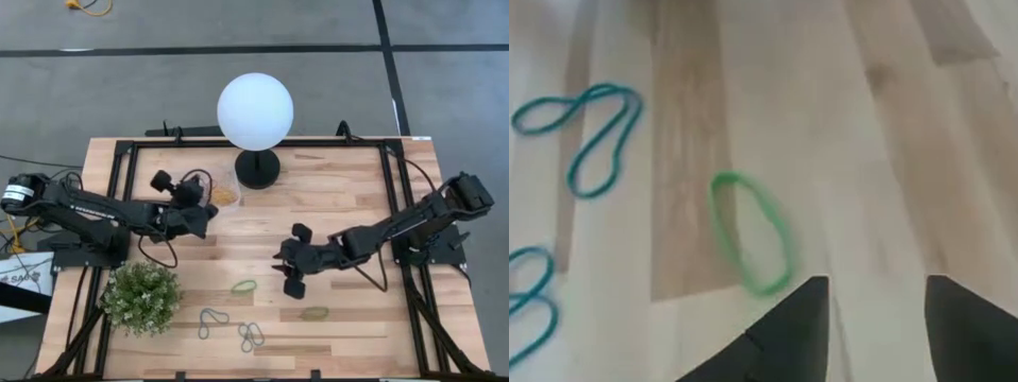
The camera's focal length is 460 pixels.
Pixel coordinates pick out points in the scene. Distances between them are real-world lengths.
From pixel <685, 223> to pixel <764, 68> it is 11.4cm.
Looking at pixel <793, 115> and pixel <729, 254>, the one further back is pixel <793, 115>.
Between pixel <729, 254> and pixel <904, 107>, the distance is 13.0cm.
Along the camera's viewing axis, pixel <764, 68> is 30.3cm out.
